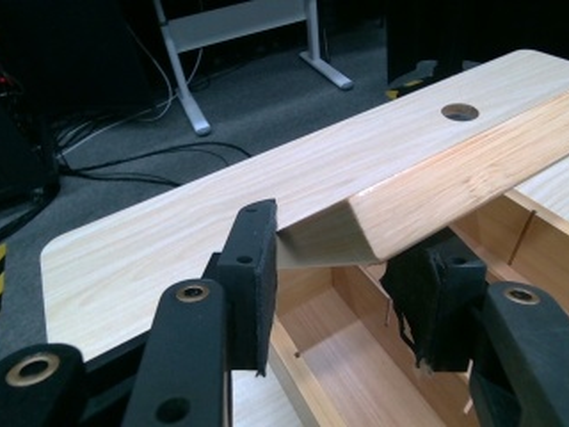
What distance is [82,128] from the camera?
79.25 inches

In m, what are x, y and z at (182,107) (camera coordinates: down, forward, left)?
(-0.559, 2.059, 0.537)

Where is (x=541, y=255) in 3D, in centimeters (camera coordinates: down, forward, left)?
(3.2, 28.9, -19.9)

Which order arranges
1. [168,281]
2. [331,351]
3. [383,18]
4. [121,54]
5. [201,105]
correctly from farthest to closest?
[383,18], [201,105], [121,54], [168,281], [331,351]

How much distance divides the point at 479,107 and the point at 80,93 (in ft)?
6.49

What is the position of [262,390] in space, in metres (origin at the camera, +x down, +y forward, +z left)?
(0.133, 0.290, 0.016)

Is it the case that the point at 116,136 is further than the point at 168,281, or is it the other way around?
the point at 116,136

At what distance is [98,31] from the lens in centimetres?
176.7

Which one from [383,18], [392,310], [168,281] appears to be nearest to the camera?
[392,310]

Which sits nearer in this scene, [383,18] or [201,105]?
[201,105]

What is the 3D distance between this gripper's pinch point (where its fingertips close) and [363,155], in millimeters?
394

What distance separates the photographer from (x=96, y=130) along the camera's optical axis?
1.98 metres

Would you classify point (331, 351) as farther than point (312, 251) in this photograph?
Yes

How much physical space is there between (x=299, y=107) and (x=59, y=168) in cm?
113.2

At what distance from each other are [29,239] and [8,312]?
1.083 feet

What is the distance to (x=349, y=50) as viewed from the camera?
2.36 metres

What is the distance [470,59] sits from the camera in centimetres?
152.2

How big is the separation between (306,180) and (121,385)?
41.1 centimetres

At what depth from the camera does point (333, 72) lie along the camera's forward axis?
6.756 ft

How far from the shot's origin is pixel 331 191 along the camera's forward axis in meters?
0.45

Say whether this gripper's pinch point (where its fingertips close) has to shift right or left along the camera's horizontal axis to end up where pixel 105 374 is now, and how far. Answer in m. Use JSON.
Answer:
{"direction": "left", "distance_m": 0.044}

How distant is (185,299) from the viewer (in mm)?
69

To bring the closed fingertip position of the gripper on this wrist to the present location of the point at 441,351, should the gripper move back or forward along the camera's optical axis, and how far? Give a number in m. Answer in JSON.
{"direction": "back", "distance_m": 0.034}

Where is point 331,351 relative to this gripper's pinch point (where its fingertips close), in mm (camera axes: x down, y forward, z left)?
(101, 189, -23)

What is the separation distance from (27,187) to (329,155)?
1486 millimetres

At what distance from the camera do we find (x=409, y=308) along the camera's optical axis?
0.09 m

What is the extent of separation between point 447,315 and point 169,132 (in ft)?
6.39
